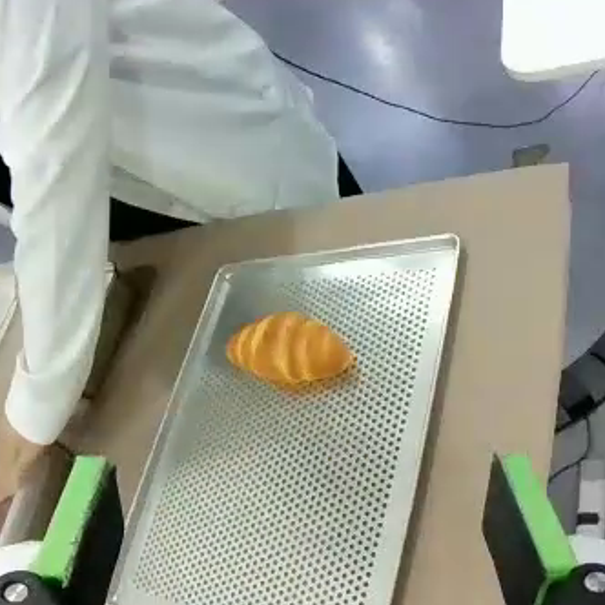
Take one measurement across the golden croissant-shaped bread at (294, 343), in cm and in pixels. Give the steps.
Physical size ≈ 6.8 cm
Opposite edges: (275, 383), (308, 317)
Size in pixels = √((308 − 275)² + (383 − 317)²) = 74 px
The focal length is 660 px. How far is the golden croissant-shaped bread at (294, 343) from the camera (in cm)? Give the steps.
Distance from the camera = focal length × physical size / size in pixels = 660 × 6.8 / 74 = 60.6 cm
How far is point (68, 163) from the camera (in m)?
0.57
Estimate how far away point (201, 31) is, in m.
0.70
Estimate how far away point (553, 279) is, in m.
0.54
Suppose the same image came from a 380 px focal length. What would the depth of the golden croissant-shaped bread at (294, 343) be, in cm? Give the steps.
Distance from the camera = focal length × physical size / size in pixels = 380 × 6.8 / 74 = 34.9 cm
